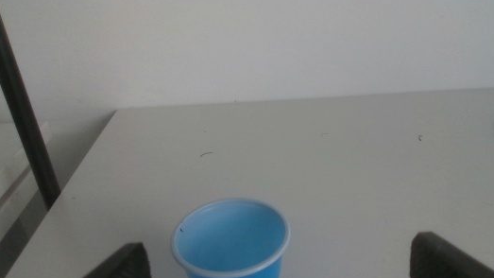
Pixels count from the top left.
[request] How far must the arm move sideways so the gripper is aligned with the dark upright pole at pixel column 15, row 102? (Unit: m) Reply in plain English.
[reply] 0.240 m left to line up with the dark upright pole at pixel column 15, row 102.
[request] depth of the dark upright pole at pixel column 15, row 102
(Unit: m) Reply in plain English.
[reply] The dark upright pole at pixel column 15, row 102 sits about 0.399 m away.
